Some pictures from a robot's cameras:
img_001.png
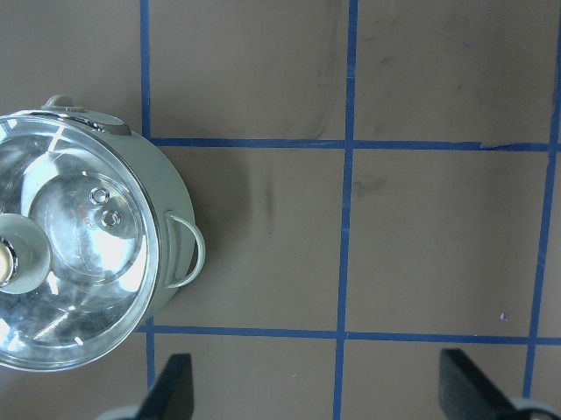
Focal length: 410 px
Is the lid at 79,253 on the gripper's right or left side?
The lid at 79,253? left.
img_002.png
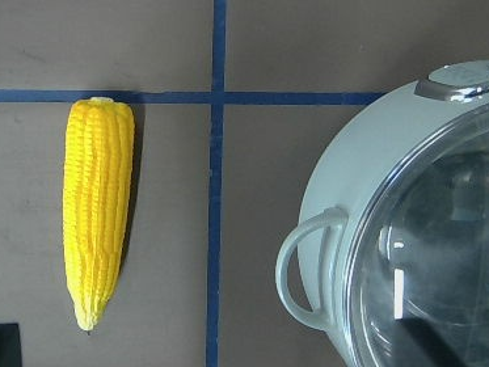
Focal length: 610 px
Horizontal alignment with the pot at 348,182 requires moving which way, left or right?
Easy: right.
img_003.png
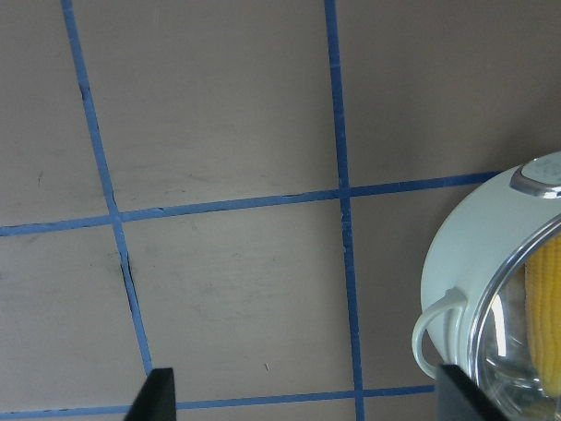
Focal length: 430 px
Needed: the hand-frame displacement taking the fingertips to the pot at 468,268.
The pot at 468,268 is 142mm to the right, 5mm up and 169mm forward.
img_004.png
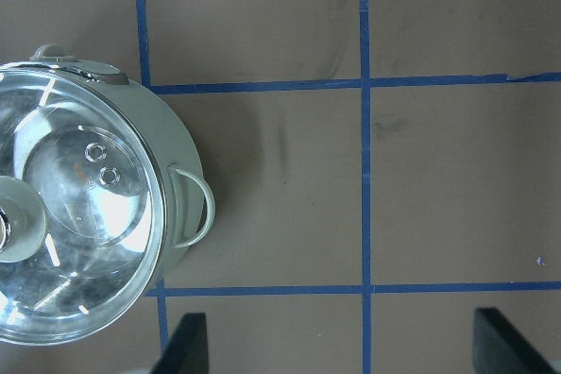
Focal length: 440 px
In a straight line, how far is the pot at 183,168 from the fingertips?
approx 260mm
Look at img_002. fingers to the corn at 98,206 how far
Distance is 287mm.
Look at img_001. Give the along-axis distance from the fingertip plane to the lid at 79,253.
289mm forward.
